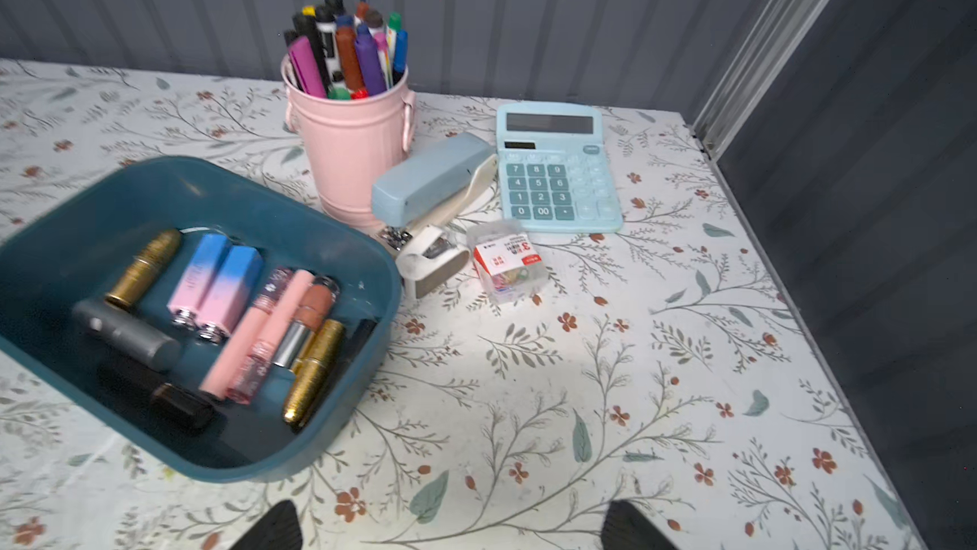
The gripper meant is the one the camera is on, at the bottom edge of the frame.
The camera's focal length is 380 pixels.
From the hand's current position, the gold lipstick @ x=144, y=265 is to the left.
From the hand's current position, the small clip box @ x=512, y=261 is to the right.
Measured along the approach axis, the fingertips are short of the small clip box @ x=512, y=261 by 24.3cm.
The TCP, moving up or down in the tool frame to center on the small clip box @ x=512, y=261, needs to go 2.4cm down.
